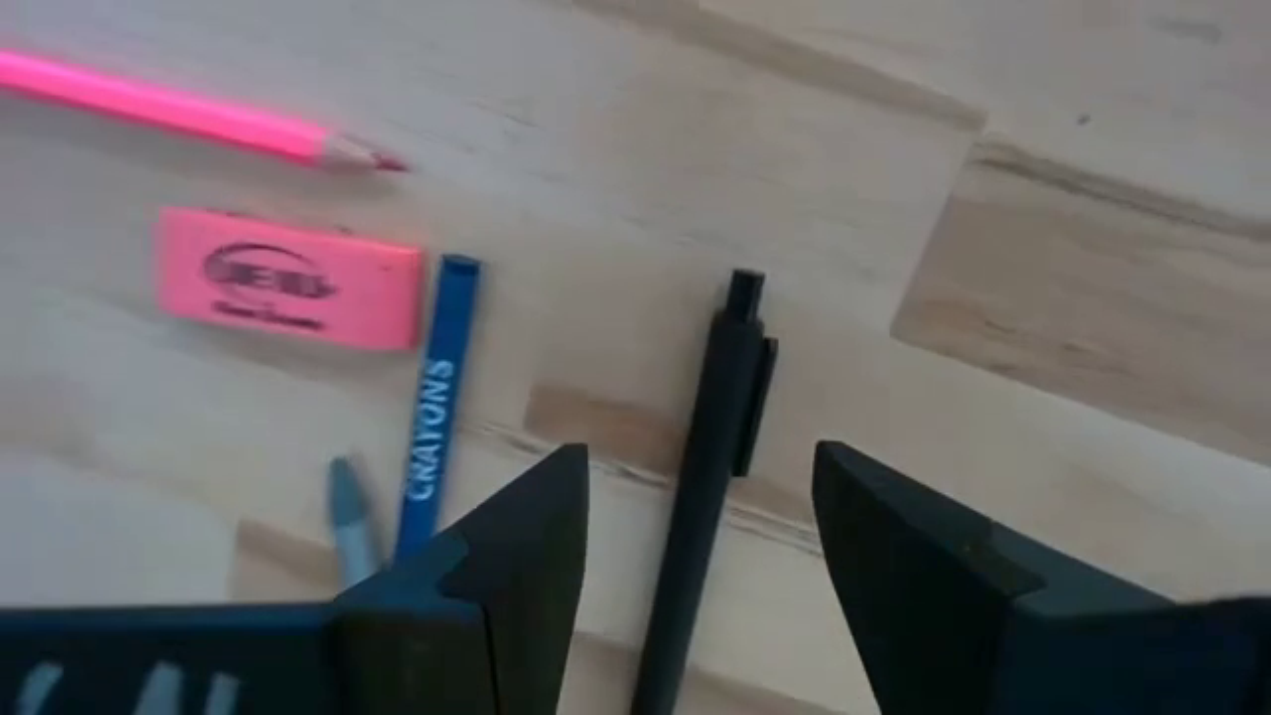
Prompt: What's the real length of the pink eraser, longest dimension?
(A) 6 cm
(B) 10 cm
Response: A

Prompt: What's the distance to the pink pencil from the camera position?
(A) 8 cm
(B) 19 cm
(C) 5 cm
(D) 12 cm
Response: D

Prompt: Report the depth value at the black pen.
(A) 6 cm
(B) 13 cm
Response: B

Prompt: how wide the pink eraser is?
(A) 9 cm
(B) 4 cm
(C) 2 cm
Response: C

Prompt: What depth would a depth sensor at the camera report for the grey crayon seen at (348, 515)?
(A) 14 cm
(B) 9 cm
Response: A

